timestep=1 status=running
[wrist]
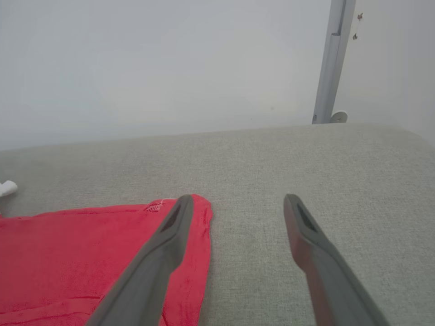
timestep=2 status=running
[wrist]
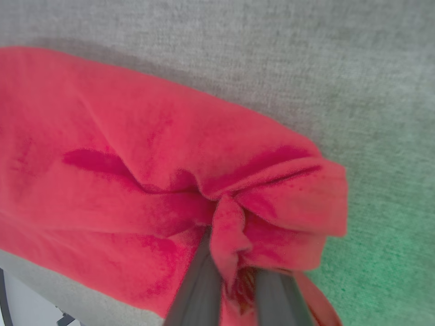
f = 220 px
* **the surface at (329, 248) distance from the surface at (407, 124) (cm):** 5.0
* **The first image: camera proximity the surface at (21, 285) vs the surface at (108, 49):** surface at (21, 285)
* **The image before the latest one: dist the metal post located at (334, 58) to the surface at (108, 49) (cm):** 49.9
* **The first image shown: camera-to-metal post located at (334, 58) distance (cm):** 49.7
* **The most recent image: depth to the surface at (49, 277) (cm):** 18.2
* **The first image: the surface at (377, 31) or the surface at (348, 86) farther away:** surface at (348, 86)
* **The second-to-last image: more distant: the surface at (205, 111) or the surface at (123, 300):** surface at (205, 111)
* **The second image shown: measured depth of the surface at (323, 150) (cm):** 7.4
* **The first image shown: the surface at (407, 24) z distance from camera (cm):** 45.5
